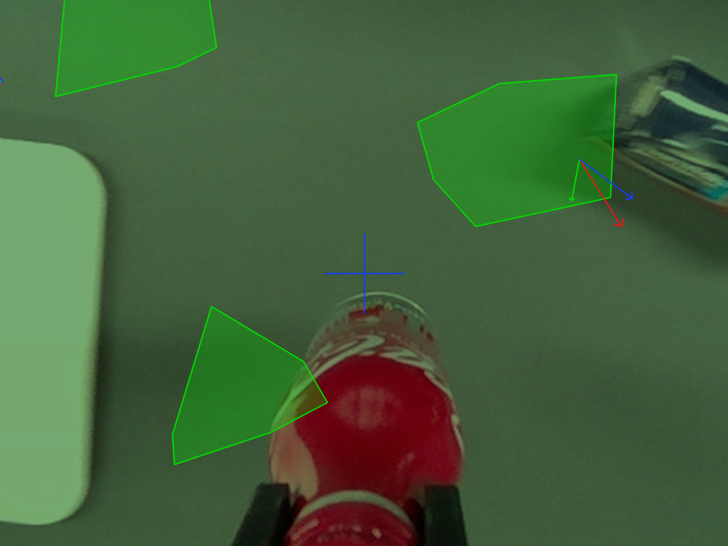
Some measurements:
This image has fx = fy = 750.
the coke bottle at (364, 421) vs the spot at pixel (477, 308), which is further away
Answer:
The spot at pixel (477, 308).
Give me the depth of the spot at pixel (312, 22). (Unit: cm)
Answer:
48.7 cm.
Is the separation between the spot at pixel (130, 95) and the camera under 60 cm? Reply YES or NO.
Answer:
YES.
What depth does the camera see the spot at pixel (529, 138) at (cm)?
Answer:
48.9 cm.
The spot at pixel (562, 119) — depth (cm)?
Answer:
48.6 cm.
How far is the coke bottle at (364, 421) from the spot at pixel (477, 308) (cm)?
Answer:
33.8 cm.
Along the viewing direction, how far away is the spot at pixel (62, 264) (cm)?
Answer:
51.5 cm.
